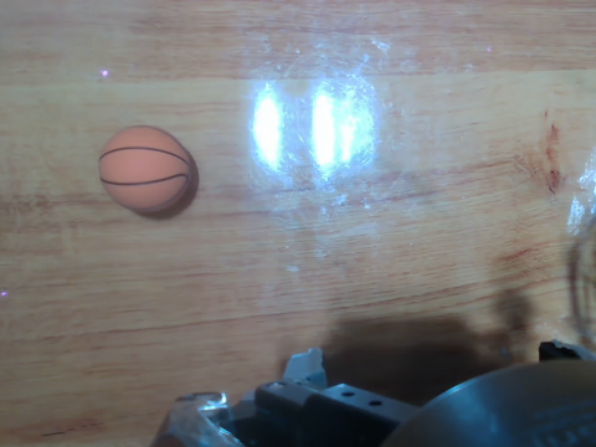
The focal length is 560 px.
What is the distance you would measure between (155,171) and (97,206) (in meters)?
0.086

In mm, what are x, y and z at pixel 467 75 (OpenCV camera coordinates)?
(127, -111, 417)

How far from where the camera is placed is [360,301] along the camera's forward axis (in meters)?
0.426

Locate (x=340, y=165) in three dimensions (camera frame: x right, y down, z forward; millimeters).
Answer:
(33, -44, 425)

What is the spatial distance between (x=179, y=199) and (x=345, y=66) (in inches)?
6.34

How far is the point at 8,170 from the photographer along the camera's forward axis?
0.441 metres

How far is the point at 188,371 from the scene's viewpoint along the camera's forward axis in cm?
43.7

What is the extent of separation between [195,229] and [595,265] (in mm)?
304

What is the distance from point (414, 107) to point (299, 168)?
9.8 cm

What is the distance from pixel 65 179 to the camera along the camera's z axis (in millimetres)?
438

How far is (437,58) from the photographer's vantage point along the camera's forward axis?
0.418 metres

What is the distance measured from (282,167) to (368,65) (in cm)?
10.0

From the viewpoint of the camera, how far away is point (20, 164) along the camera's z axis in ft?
1.443

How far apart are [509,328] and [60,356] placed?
1.128 ft

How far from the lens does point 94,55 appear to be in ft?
1.425

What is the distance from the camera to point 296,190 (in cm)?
42.7

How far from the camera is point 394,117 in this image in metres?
0.421

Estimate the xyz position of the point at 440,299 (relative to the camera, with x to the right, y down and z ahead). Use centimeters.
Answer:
(10.8, 5.8, 42.3)
